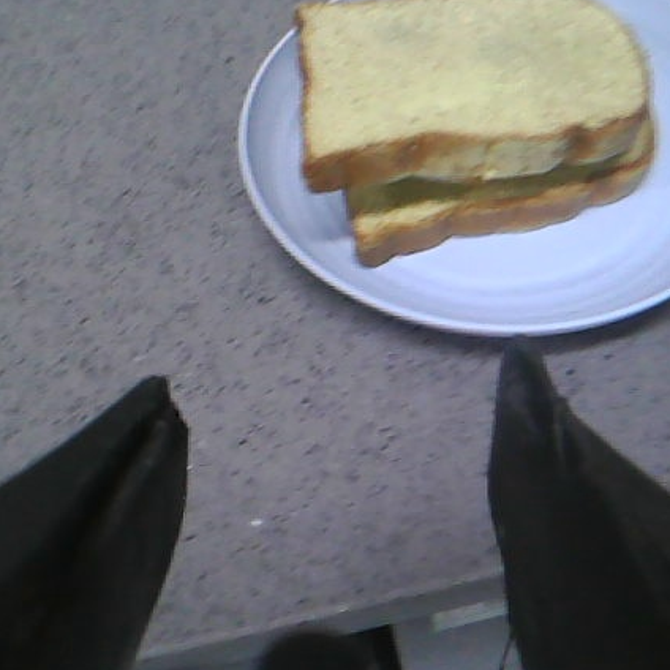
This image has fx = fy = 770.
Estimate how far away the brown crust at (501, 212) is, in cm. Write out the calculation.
Actual span ≈ 12.8 cm
Edge pixels: (357, 258), (648, 167)
Span in pixels = √((648 − 357)² + (258 − 167)²) = 305 px
Depth = focal length × actual span ÷ span in pixels = 770 × 12.8 ÷ 305 = 32.3 cm
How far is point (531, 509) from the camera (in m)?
0.102
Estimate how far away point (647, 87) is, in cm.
30.5
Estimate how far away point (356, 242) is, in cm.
32.0
